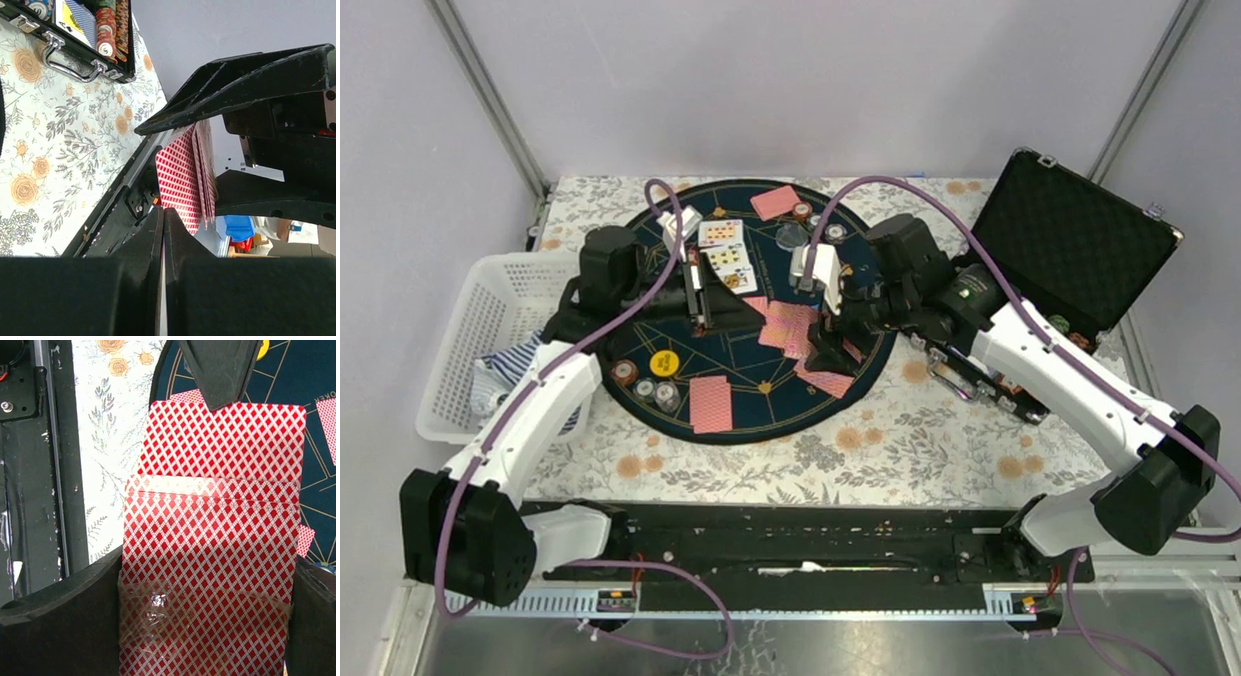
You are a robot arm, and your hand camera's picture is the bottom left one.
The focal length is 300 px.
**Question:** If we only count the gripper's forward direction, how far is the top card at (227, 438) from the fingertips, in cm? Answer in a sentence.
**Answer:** The forward distance from the fingertips along the gripper's axis to the top card at (227, 438) is 1.3 centimetres.

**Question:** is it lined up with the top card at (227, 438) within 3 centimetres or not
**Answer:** no

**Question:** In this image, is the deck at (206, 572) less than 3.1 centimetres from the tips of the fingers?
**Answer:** no

